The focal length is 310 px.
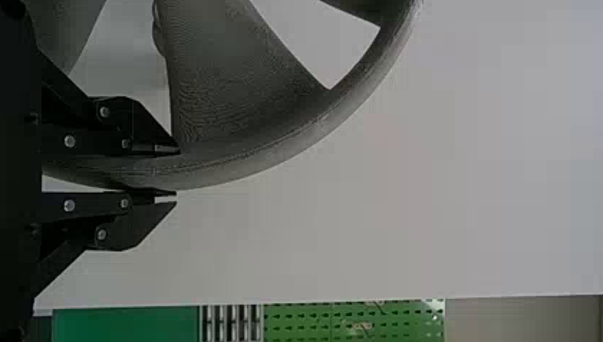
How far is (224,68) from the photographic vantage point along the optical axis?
158 millimetres

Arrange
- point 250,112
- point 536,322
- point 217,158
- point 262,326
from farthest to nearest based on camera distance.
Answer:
point 536,322 → point 262,326 → point 250,112 → point 217,158

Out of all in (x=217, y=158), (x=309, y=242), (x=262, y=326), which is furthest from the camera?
(x=262, y=326)

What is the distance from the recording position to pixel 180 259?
364 millimetres

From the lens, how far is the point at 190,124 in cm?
15.1

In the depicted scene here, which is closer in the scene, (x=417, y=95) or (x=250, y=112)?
(x=250, y=112)

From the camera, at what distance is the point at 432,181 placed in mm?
390

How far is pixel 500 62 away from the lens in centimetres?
39.7

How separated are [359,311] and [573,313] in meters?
1.086

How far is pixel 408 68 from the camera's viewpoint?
38.6 centimetres

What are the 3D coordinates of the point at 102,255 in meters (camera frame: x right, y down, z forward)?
(-0.231, 0.098, 0.356)

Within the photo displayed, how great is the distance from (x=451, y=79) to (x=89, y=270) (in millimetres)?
495

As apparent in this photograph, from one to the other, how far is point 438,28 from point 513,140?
17.4 cm

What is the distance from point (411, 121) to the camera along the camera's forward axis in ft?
1.270

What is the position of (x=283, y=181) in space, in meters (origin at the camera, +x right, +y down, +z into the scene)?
(-0.022, 0.013, 0.374)

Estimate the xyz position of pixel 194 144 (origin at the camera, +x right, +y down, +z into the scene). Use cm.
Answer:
(-5.1, -1.3, 14.7)

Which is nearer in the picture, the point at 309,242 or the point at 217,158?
the point at 217,158

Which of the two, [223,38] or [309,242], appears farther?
[309,242]

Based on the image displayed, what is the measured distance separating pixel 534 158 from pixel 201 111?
1.422ft

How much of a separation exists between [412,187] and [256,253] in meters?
0.209

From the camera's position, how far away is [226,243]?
0.368 metres

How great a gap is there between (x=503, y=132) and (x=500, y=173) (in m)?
0.052

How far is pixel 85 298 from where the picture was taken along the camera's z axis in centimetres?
35.5
